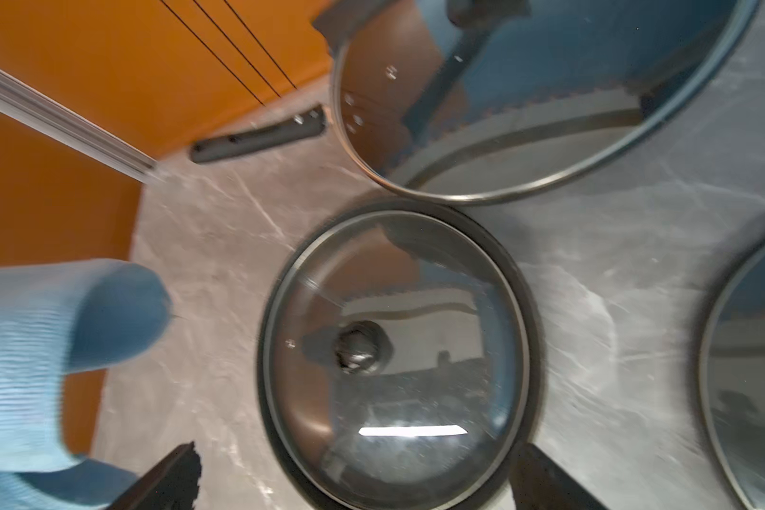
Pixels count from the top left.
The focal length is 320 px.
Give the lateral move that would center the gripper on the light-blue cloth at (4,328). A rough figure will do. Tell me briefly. Approximately 151 millimetres left.
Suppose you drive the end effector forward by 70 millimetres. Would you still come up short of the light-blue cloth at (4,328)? no
